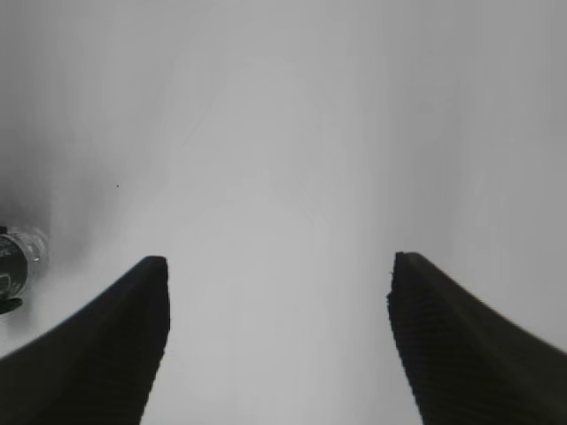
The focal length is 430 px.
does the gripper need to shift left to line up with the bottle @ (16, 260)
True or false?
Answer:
true
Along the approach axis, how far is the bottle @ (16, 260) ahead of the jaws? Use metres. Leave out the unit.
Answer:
0.211
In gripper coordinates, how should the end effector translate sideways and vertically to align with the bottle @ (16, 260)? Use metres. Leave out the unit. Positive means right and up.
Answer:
(-0.214, -0.124)
